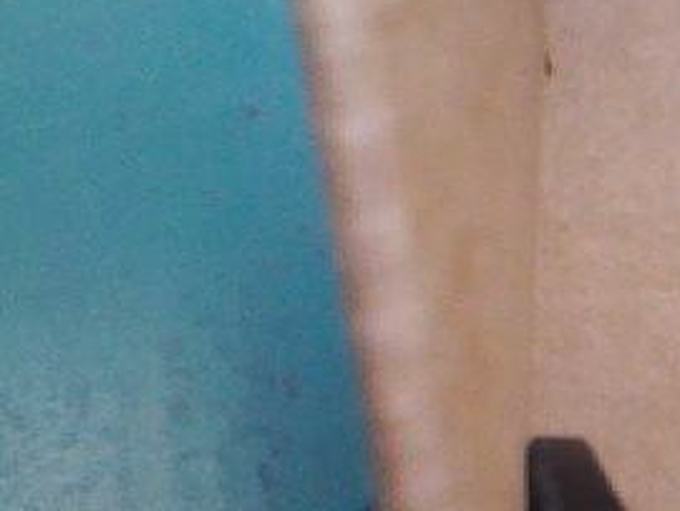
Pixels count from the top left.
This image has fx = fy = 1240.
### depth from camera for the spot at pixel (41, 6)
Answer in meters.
~0.281m

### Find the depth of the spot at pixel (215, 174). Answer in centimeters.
~27.2cm

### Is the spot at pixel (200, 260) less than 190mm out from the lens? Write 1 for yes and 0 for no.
0

